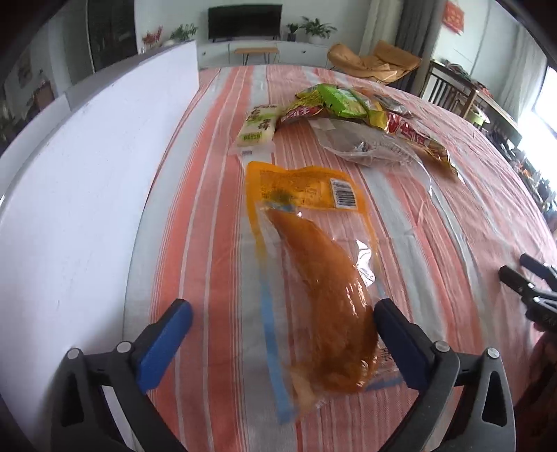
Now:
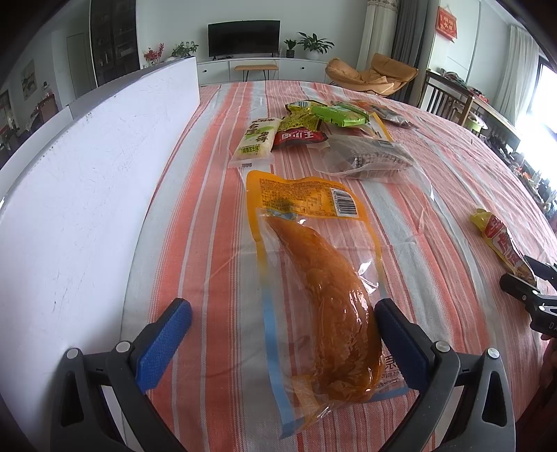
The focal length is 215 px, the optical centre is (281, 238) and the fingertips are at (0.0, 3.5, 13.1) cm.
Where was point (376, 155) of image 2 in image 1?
[378, 145]
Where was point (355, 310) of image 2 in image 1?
[352, 304]
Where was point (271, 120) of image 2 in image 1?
[273, 107]
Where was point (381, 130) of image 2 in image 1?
[383, 120]
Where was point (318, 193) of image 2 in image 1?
[317, 184]
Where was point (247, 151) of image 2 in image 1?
[248, 138]
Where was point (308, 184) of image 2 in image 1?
[309, 174]
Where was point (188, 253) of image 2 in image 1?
[189, 241]
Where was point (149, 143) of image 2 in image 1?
[149, 129]
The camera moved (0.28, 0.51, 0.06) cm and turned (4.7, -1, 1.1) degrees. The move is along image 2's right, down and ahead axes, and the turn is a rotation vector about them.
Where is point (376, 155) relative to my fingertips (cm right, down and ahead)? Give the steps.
In image 1: (378, 145)
Lens distortion: too large to triangulate
Estimated depth ≈ 19.0 cm
Right of the camera ≈ 9.6 cm
Down from the camera ≈ -8.4 cm
Offset = (right, down, depth) - fingertips = (9.6, -8.4, 19.0) - (0.0, 3.5, 13.1) = (9.6, -11.9, 5.9) cm
Between the fingers? no
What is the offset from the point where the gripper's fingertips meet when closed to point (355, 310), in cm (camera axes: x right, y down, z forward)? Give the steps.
In image 1: (352, 304)
Lens distortion: too large to triangulate
Estimated depth ≈ 9.4 cm
Right of the camera ≈ 3.5 cm
Down from the camera ≈ 3.5 cm
Offset = (right, down, depth) - fingertips = (3.5, 3.5, 9.4) - (0.0, 3.5, 13.1) = (3.5, 0.0, -3.7) cm
Between the fingers? maybe
